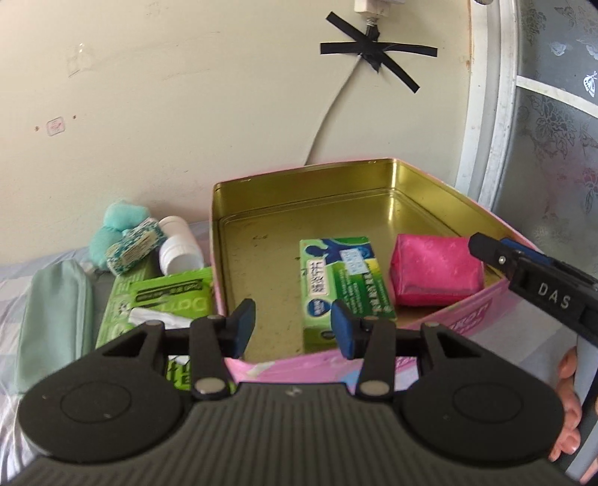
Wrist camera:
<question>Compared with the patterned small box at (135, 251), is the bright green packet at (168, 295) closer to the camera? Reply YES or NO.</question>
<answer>YES</answer>
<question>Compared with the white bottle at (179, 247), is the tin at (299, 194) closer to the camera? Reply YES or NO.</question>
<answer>NO</answer>
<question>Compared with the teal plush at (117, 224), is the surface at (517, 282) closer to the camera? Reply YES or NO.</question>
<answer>YES</answer>
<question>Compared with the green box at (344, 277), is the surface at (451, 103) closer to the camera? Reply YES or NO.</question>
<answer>NO</answer>
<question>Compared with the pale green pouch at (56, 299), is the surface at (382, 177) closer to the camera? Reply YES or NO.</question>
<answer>NO</answer>
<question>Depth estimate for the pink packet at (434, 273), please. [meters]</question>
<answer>0.243</answer>
